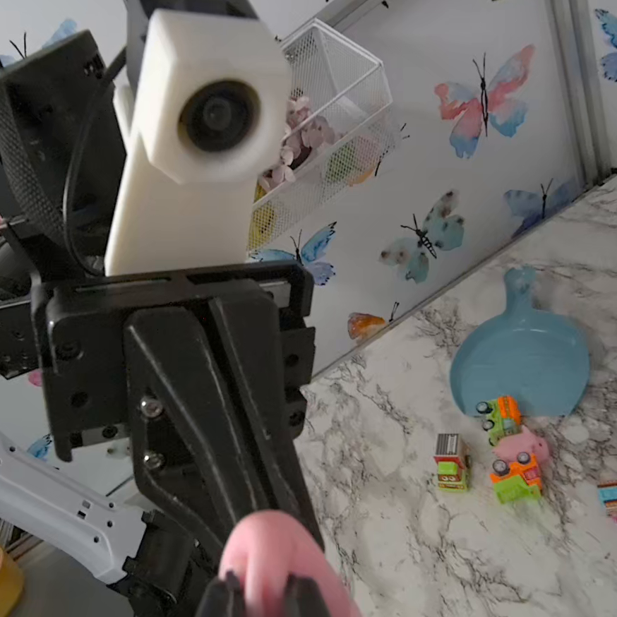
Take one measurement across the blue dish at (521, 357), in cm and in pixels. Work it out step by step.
Physical size ≈ 13.7 cm
Edge pixels: (477, 328), (582, 392)
Size in pixels = √((582 − 477)² + (392 − 328)²) = 123 px
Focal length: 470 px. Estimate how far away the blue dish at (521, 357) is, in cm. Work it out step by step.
Distance = focal length × physical size / size in pixels = 470 × 13.7 / 123 = 52.3 cm
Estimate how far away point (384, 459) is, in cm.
58.3
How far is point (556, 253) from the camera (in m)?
0.65
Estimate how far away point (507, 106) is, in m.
0.69
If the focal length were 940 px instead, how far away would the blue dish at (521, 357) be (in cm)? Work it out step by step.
Distance = focal length × physical size / size in pixels = 940 × 13.7 / 123 = 104.7 cm
